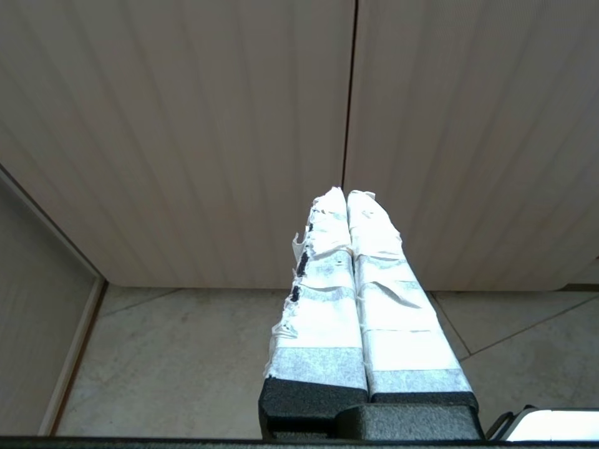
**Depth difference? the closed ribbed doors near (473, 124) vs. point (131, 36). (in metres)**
It's 0.062 m farther away.

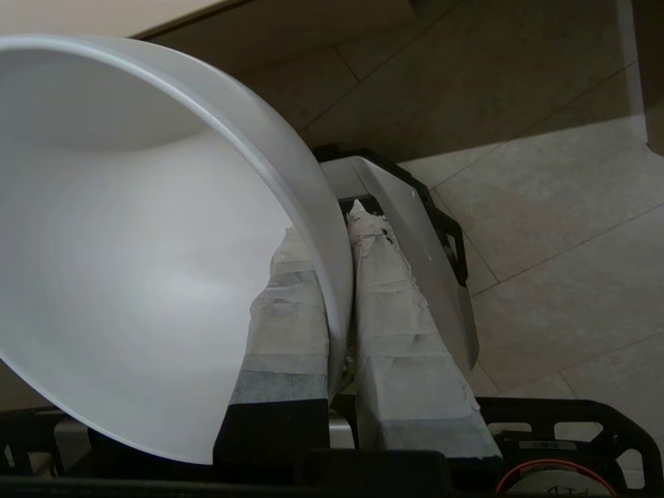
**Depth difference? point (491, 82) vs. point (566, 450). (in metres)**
It's 0.697 m farther away.

